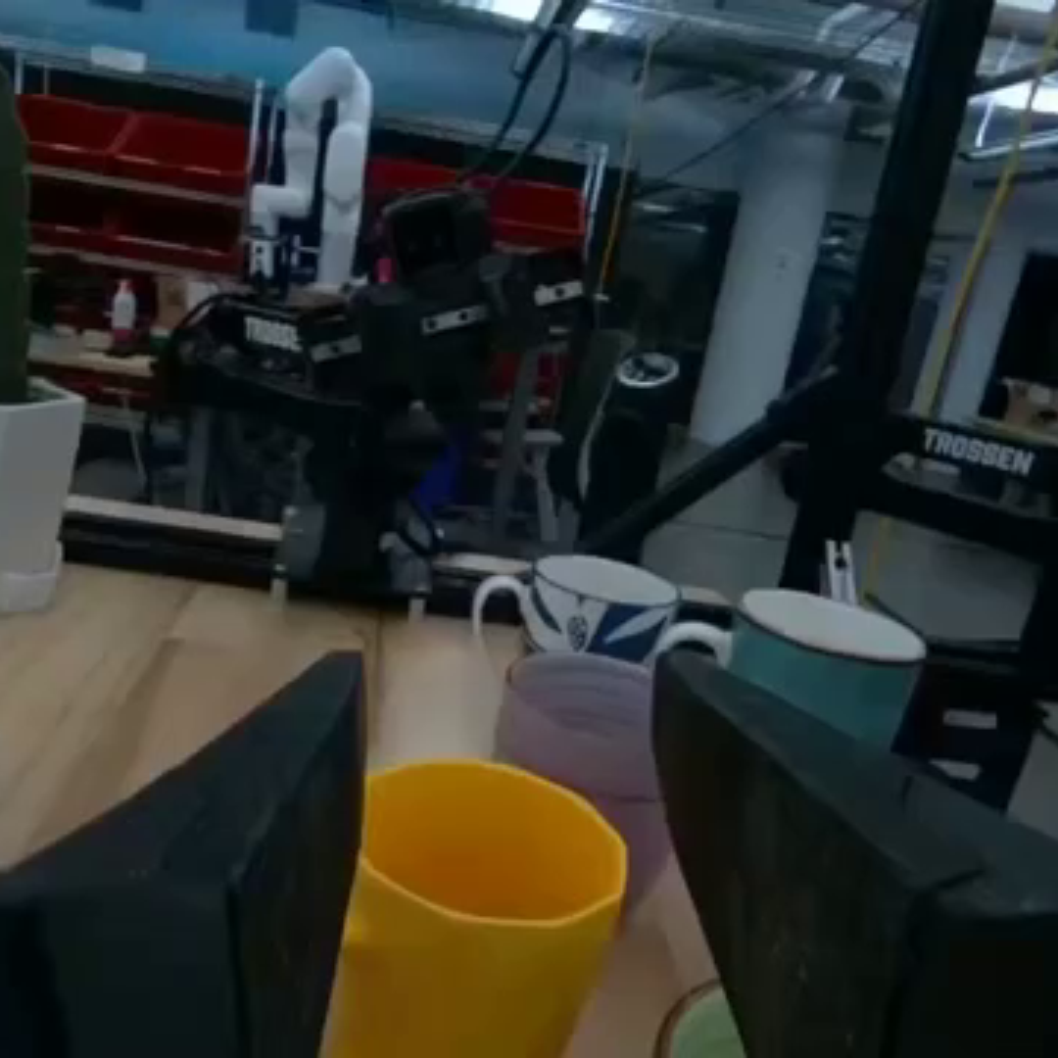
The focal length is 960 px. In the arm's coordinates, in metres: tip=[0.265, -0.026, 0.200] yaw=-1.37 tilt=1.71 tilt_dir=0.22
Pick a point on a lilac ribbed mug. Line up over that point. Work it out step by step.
Lilac ribbed mug: pixel (580, 695)
Where the gripper would land: below the image
Gap right in the image ≈ 0.071 m
Gap up in the image ≈ 0.289 m
Image right, in the arm's axes = (cos(yaw), sin(yaw)) = (cos(-1.37), sin(-1.37)) = (0.199, -0.980)
Image up, in the arm's axes = (-sin(yaw), cos(yaw)) = (0.980, 0.199)
Move = gap right × image right + gap up × image up = 0.071 × (0.199, -0.980) + 0.289 × (0.980, 0.199) = (0.297, -0.012) m
Target = tip + move = (0.265, -0.026) + (0.297, -0.012) = (0.562, -0.038) m
Length of the move = √(0.297² + (-0.012)²) = 0.297 m
Lined up to begin with (within 0.02 m)? 0.297 ≥ 0.02, so no
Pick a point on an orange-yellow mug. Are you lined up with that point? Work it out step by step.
Orange-yellow mug: pixel (495, 856)
Where the gripper would land: below the image
Gap right in the image ≈ 0.033 m
Gap up in the image ≈ 0.188 m
Image right, in the arm's axes = (cos(yaw), sin(yaw)) = (cos(-1.37), sin(-1.37)) = (0.199, -0.980)
Image up, in the arm's axes = (-sin(yaw), cos(yaw)) = (0.980, 0.199)
Move = gap right × image right + gap up × image up = 0.033 × (0.199, -0.980) + 0.188 × (0.980, 0.199) = (0.191, 0.005) m
Target = tip + move = (0.265, -0.026) + (0.191, 0.005) = (0.456, -0.021) m
Length of the move = √(0.191² + 0.005²) = 0.191 m
Lined up (within 0.02 m)? 0.191 ≥ 0.02, so no
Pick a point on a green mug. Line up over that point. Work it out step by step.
Green mug: pixel (806, 648)
Where the gripper would land: below the image
Gap right in the image ≈ 0.183 m
Gap up in the image ≈ 0.333 m
Image right, in the arm's axes = (cos(yaw), sin(yaw)) = (cos(-1.37), sin(-1.37)) = (0.199, -0.980)
Image up, in the arm's axes = (-sin(yaw), cos(yaw)) = (0.980, 0.199)
Move = gap right × image right + gap up × image up = 0.183 × (0.199, -0.980) + 0.333 × (0.980, 0.199) = (0.363, -0.113) m
Target = tip + move = (0.265, -0.026) + (0.363, -0.113) = (0.628, -0.139) m
Length of the move = √(0.363² + (-0.113)²) = 0.380 m
Lined up to begin with (within 0.02 m)? 0.380 ≥ 0.02, so no
